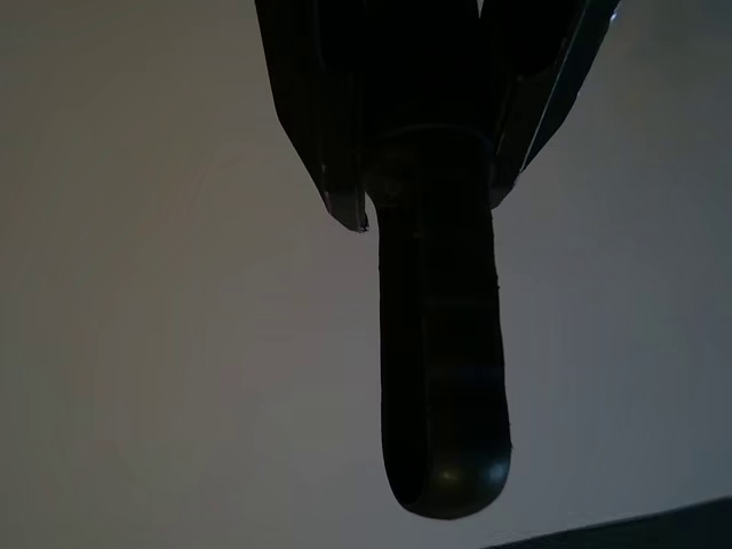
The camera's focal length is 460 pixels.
Operator: depth of pixel (581,73)
(Unit: m) Tell me briefly.
Robot: Roughly 0.066 metres.
Operator: Range to pixel (182,248), in m? Answer in a sentence.
Robot: Pixel (182,248) sits about 0.286 metres away.
Operator: Which sits further from the lens, pixel (494,413) or pixel (182,460)? Answer in a sentence.
Robot: The farther one is pixel (182,460).
Operator: What is the direct line distance between pixel (182,248) and pixel (488,169), in m? Answer in a sentence.
Robot: I get 0.255 metres.
Operator: How far off is pixel (488,169) from whoever took this picture, in m? Tell me briefly.
Robot: Looks like 0.067 metres.
Operator: Depth reading at pixel (467,241), in m? Tell me briefly.
Robot: Roughly 0.062 metres from the viewpoint.
Operator: depth from camera for pixel (219,453)
(Unit: m) Tell me briefly.
Robot: Somewhere near 0.306 metres.
